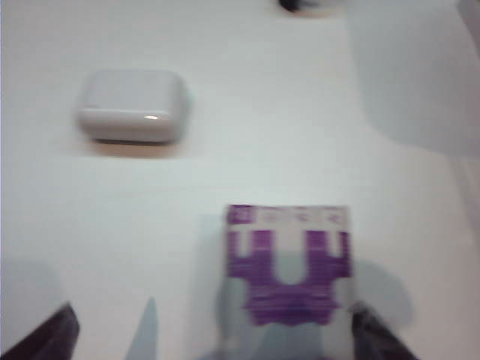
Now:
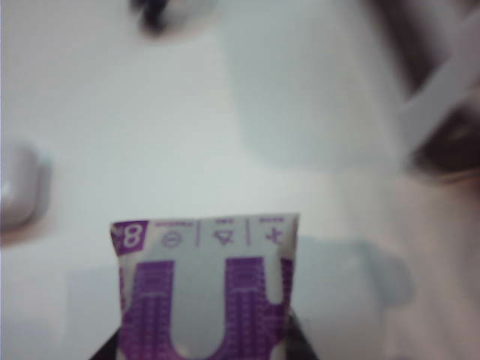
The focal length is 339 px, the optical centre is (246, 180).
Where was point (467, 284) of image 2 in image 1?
out of view
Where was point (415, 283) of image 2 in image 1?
out of view
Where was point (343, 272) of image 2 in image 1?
[440, 251]
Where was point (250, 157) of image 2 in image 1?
[359, 130]
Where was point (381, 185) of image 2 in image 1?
out of view
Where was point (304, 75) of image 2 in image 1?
[419, 66]
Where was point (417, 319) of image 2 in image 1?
out of view
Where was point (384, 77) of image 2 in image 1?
out of view
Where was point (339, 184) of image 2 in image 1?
[444, 171]
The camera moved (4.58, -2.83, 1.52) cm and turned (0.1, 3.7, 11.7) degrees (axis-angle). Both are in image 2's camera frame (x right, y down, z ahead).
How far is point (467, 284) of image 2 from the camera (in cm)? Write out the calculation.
Match in image 1: out of view, so can't triangulate
Depth by eye ~ 16.5 cm
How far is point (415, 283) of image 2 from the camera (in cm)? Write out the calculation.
Match in image 1: out of view, so can't triangulate
Depth by eye ~ 16.6 cm
